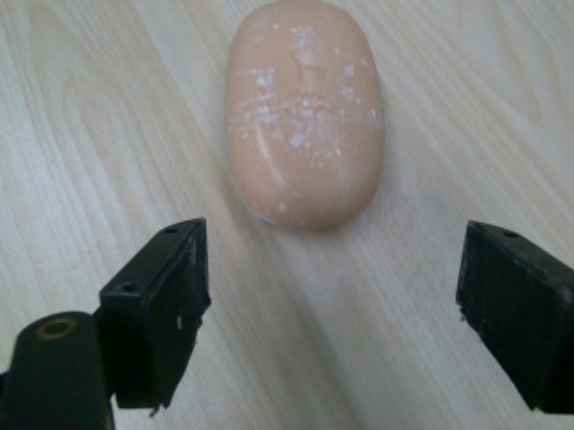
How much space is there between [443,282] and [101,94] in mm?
156

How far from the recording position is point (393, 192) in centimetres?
15.7

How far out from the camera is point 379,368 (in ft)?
0.465

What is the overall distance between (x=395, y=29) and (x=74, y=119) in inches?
5.58

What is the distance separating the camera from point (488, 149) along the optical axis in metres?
0.162

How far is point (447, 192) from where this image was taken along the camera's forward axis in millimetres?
158

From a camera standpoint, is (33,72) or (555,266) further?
(33,72)

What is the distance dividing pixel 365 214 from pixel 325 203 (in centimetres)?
2.9

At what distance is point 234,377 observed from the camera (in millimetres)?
138

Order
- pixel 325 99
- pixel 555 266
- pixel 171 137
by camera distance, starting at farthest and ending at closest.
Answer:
pixel 171 137, pixel 325 99, pixel 555 266

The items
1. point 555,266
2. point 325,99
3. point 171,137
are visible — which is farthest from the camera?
point 171,137

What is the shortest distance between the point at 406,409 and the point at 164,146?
135mm

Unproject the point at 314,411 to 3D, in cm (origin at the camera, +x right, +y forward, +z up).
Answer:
(1.0, 13.8, -7.0)

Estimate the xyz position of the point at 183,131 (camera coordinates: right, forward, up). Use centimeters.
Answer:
(-4.1, 15.8, 3.4)

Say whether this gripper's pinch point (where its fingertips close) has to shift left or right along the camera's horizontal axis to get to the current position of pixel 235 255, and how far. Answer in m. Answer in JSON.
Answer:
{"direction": "left", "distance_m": 0.030}

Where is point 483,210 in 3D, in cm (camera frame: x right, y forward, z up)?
(8.0, 15.7, 0.2)

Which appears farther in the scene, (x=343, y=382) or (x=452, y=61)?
(x=452, y=61)

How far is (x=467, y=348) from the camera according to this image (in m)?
0.145

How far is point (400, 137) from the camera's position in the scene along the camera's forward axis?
0.162m

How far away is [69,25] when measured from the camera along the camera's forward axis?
16.5 cm

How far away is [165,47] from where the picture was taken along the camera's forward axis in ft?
0.543

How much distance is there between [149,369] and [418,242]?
11.5 centimetres

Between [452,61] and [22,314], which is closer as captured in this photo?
[22,314]

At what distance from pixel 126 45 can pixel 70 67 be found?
0.079 ft

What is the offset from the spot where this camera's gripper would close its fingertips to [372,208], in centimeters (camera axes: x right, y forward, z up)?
(2.3, 4.3, 0.9)

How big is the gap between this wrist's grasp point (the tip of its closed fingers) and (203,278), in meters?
0.037

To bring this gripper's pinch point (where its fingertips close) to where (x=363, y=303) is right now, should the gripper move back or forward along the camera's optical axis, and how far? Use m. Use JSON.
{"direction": "forward", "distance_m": 0.035}
